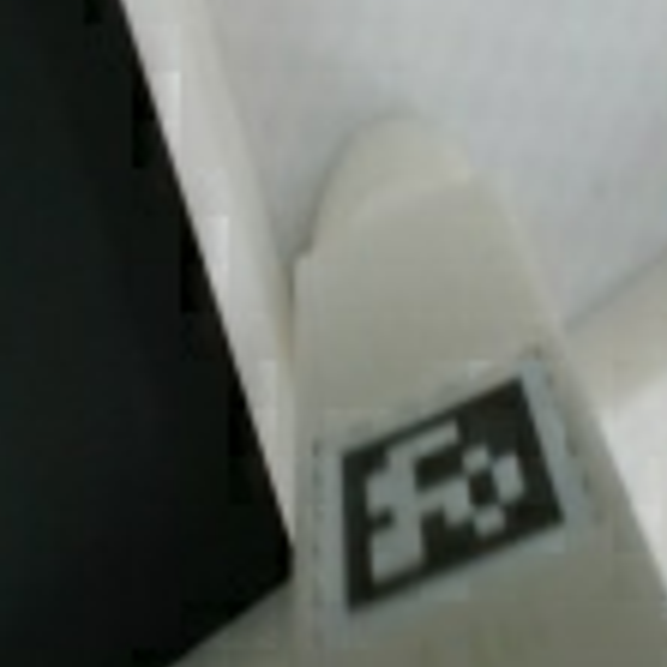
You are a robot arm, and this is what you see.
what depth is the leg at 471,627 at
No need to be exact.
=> 74 mm
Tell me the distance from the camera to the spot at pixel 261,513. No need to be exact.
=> 186 mm
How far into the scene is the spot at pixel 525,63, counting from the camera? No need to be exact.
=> 170 mm
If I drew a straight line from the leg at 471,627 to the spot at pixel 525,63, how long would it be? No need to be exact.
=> 107 mm
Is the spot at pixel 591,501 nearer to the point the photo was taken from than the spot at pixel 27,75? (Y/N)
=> Y
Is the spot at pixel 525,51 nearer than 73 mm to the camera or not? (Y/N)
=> N
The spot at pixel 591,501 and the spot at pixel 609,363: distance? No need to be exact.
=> 89 mm
